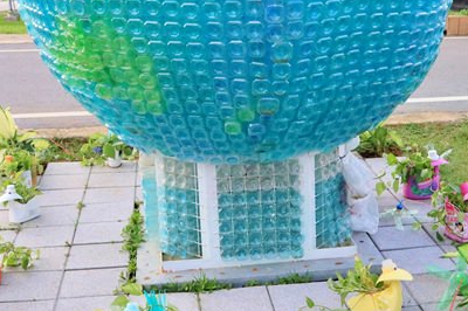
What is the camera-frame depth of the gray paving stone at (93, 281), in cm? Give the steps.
Opposite edges: (61, 284), (121, 281)
True span parallel to the image plane ≈ 31.4 cm
Span in the image = √((121 − 61)² + (284 − 281)²) = 60 px
Focal length ≈ 770 px
Distance from the camera = focal length × true span ÷ span in the image = 770 × 31.4 ÷ 60 = 403.0 cm
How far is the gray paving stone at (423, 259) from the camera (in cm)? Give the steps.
Opposite edges: (385, 257), (444, 251)
True span parallel to the image plane ≈ 32.7 cm
Span in the image = √((444 − 385)² + (257 − 251)²) = 59 px
Distance from the camera = focal length × true span ÷ span in the image = 770 × 32.7 ÷ 59 = 426.8 cm
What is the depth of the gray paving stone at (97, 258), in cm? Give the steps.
Opposite edges: (67, 258), (127, 255)
True span parallel to the image plane ≈ 33.7 cm
Span in the image = √((127 − 67)² + (258 − 255)²) = 60 px
Distance from the camera = focal length × true span ÷ span in the image = 770 × 33.7 ÷ 60 = 432.5 cm
